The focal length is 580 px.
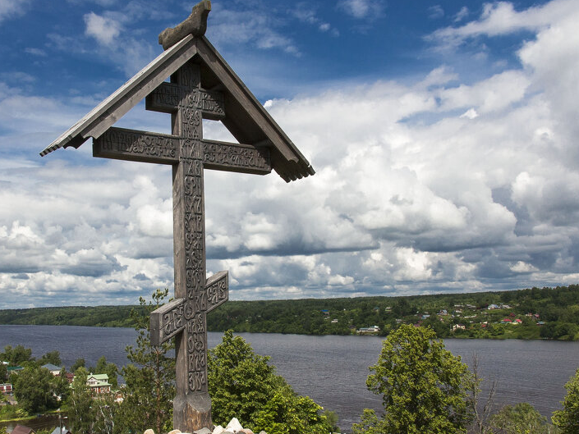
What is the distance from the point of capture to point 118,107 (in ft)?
20.8

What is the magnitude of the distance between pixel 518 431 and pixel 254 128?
31916 mm

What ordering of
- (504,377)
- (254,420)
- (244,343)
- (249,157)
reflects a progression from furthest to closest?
(504,377) > (244,343) > (254,420) > (249,157)

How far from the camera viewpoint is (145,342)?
20932 millimetres

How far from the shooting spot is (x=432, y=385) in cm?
2563

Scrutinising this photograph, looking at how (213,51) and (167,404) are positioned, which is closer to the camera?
(213,51)

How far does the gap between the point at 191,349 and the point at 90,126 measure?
2717 mm

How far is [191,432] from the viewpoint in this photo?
20.5 feet

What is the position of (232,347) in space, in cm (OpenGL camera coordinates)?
(-224, -503, -2202)

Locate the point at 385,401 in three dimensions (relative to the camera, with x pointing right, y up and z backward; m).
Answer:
(4.38, -8.53, -26.86)

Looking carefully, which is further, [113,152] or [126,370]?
[126,370]

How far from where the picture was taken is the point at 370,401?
6117 cm

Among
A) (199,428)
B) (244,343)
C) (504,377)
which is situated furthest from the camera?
(504,377)

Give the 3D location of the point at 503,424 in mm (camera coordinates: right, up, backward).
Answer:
(15088, -14835, -42217)

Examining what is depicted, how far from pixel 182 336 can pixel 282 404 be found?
13.1m

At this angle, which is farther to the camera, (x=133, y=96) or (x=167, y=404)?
(x=167, y=404)

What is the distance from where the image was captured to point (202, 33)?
7.00m

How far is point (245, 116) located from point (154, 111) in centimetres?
121

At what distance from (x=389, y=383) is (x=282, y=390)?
5.17 m

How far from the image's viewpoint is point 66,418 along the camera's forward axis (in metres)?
75.0

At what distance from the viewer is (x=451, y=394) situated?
26.4 metres

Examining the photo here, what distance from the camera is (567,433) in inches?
1045

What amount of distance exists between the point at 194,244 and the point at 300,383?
62.8 metres
